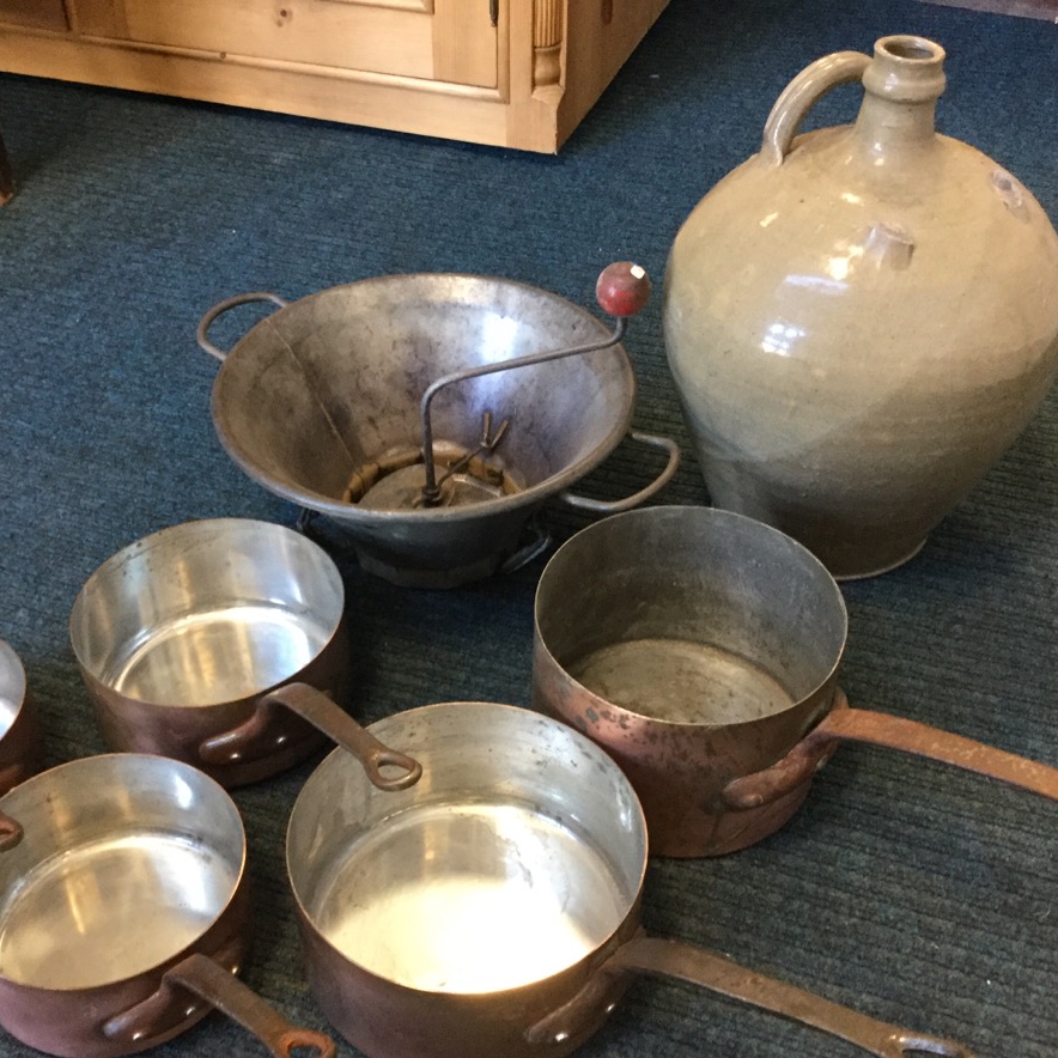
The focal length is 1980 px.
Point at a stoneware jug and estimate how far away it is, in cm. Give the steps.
Pixel: (861, 316)
Opposite edges: (828, 564), (903, 36)
Apparent size = sqrt((903 - 828)**2 + (564 - 36)**2) = 533 px
Actual size ~ 41.0 cm
Distance = focal length * actual size / apparent size = 1980 * 41.0 / 533 = 152.3 cm
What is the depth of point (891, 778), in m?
1.548
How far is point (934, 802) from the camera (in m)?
1.530
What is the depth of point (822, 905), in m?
1.461
